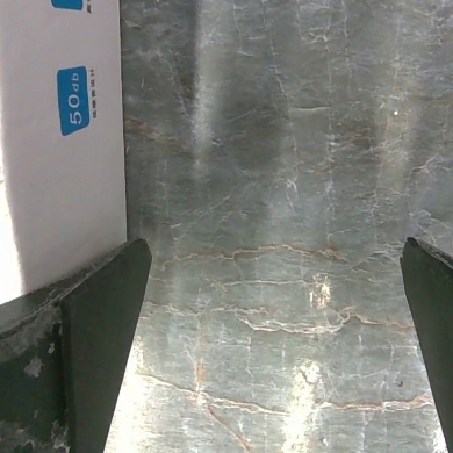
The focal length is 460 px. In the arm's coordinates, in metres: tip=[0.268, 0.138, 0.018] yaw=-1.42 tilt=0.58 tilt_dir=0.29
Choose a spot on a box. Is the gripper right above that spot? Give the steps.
Box: pixel (18, 202)
Where the gripper would land: (276, 239)
Error right in the picture ≈ -0.053 m
Error up in the picture ≈ 0.029 m
Picture right, in the arm's axes = (cos(yaw), sin(yaw)) = (cos(-1.42), sin(-1.42)) = (0.150, -0.989)
Picture up, in the arm's axes = (-sin(yaw), cos(yaw)) = (0.989, 0.150)
Move = error right × picture right + error up × picture up = -0.053 × (0.150, -0.989) + 0.029 × (0.989, 0.150) = (0.021, 0.057) m
Goal = tip + move = (0.268, 0.138) + (0.021, 0.057) = (0.289, 0.195) m
Length of the move = √(0.021² + 0.057²) = 0.061 m
Lined up (within 0.02 m)? 0.061 ≥ 0.02, so no
